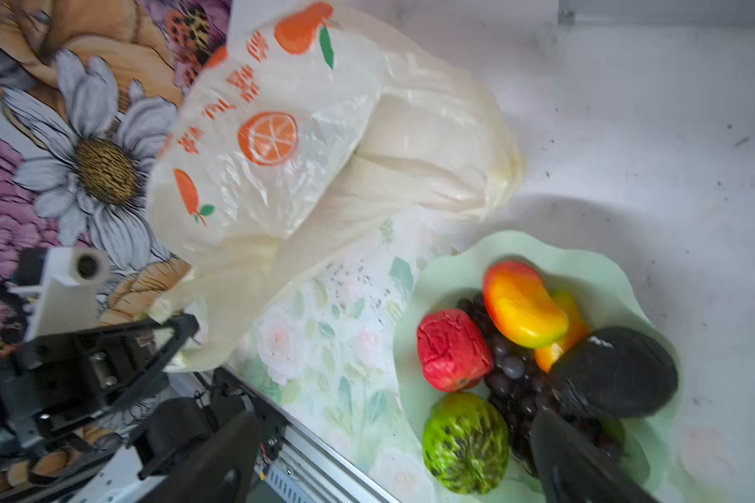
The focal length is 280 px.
[request] Which side of the photo, bottom or top, should a crop start from so that the green leaf near x=323, y=31 disappears before the glossy yellow-orange mango near x=522, y=309?
[reply] Top
[request] A sideways reach starts at the green leaf near x=323, y=31 and ends at the glossy yellow-orange mango near x=522, y=309. Which image direction is that, left or right?
[reply] Right
[request] From this camera angle, which side of the green leaf near x=323, y=31 should you search to find the glossy yellow-orange mango near x=522, y=309: right or left?
[reply] Right
